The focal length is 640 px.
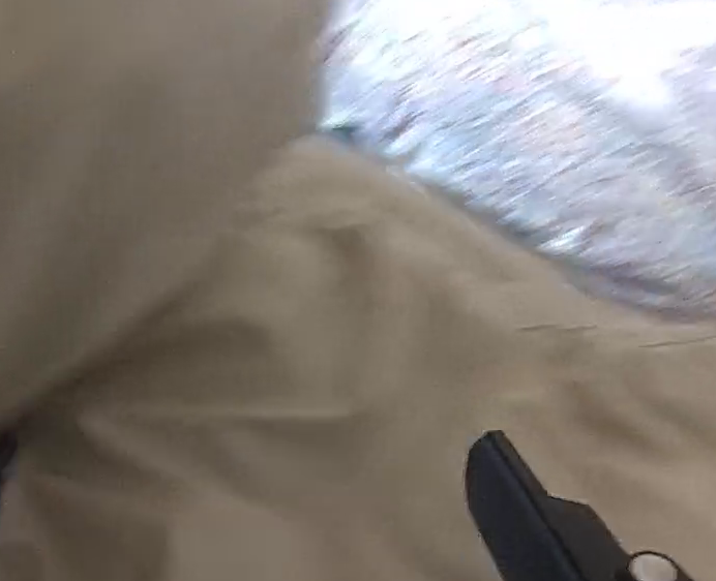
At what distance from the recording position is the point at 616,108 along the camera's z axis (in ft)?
1.157

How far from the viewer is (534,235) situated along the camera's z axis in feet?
1.275

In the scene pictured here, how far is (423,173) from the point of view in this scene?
385 mm

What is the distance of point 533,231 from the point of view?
38.8 centimetres

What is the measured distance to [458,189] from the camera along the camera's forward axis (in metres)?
0.382

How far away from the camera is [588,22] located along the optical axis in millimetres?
357

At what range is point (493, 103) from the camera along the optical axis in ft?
1.181

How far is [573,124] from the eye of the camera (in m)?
0.361

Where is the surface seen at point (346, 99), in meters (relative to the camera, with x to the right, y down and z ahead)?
(-0.005, -0.115, 0.372)

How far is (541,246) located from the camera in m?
0.393
